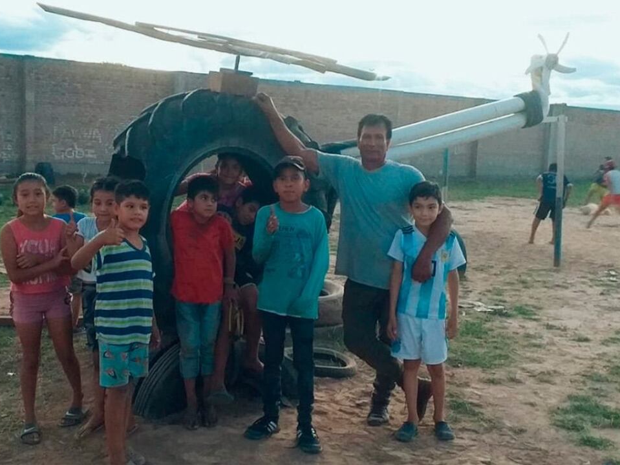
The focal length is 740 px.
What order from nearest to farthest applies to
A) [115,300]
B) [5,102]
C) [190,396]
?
[115,300] < [190,396] < [5,102]

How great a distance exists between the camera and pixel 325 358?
601 cm

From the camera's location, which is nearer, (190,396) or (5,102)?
(190,396)

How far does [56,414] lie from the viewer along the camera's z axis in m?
4.64

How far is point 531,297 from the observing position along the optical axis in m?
8.78

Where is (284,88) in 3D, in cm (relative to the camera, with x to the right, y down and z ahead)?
(-91, -502, 2577)

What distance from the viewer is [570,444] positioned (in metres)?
4.51

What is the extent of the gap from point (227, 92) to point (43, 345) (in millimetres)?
2851

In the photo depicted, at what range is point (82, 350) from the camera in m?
6.04

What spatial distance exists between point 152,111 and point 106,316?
5.14 feet

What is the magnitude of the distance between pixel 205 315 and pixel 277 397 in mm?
638

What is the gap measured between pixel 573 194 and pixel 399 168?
2385 centimetres

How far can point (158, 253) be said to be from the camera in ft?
14.9

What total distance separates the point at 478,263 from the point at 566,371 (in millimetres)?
5178

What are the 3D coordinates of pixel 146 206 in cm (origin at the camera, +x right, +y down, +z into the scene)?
(-83, -13, 373)

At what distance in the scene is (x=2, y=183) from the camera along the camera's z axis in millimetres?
19877

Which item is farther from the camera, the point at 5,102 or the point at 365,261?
the point at 5,102

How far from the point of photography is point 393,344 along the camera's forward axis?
4.47 meters

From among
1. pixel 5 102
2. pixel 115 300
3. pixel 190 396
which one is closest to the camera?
pixel 115 300

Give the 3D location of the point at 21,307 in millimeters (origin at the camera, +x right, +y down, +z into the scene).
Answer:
(-1627, 422, 4089)

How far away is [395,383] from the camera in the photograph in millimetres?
4812

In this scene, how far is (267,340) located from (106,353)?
96 cm
